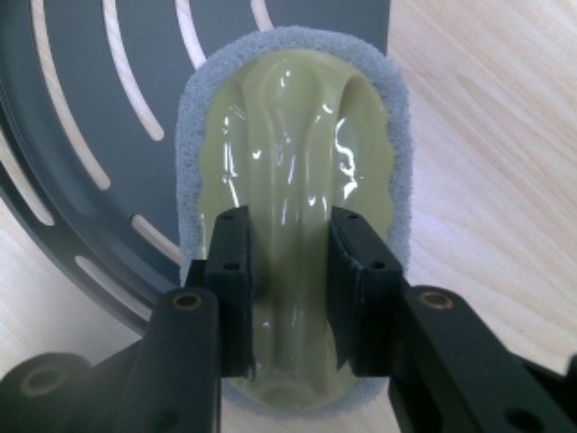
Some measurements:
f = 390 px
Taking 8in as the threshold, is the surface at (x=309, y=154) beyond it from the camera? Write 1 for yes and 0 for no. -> 0
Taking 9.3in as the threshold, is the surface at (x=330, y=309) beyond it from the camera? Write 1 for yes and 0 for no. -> 0
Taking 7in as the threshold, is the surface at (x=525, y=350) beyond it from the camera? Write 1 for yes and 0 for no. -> 1
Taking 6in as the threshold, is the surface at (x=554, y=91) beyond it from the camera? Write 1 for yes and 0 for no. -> 1
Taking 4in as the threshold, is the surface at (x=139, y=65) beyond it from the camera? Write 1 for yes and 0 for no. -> 1
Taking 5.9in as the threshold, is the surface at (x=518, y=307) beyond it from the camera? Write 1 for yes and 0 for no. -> 1
